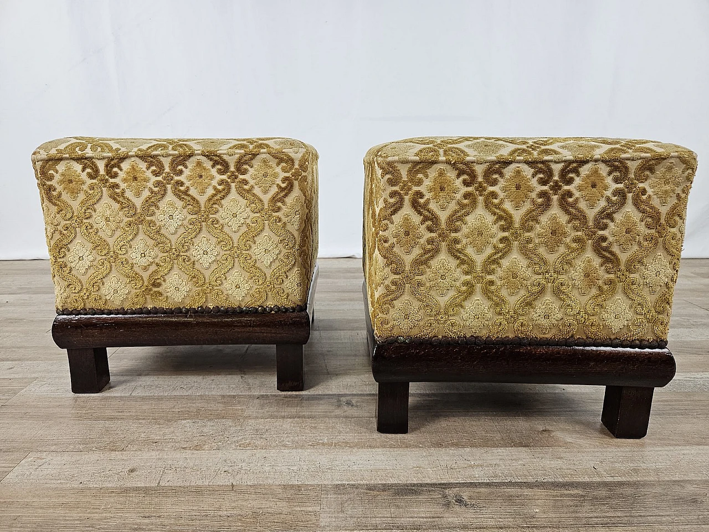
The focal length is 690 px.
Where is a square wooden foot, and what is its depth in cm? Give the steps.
Location: (627, 410)
Opposite edges: (622, 437), (631, 385)
Size in pixels = sqrt((631 - 622)**2 + (437 - 385)**2) = 53 px
Real size ~ 7.0 cm
Depth = focal length * real size / size in pixels = 690 * 7.0 / 53 = 91.1 cm
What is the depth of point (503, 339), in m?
0.906
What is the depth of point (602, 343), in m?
0.899
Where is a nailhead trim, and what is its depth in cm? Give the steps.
Location: (525, 342)
Opposite edges: (374, 338), (666, 342)
Size in pixels = sqrt((666 - 374)**2 + (342 - 338)**2) = 292 px
Real size ~ 38.2 cm
Depth = focal length * real size / size in pixels = 690 * 38.2 / 292 = 90.3 cm
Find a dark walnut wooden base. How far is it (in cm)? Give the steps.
Location: (522, 367)
Opposite edges: (373, 369), (668, 380)
Size in pixels = sqrt((668 - 373)**2 + (380 - 369)**2) = 295 px
Real size ~ 39.2 cm
Depth = focal length * real size / size in pixels = 690 * 39.2 / 295 = 91.7 cm
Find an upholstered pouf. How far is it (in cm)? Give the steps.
Location: (525, 265)
Opposite edges: (366, 270), (678, 261)
Size in pixels = sqrt((678 - 366)**2 + (270 - 261)**2) = 312 px
Real size ~ 40.1 cm
Depth = focal length * real size / size in pixels = 690 * 40.1 / 312 = 88.7 cm
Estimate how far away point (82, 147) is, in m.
0.967
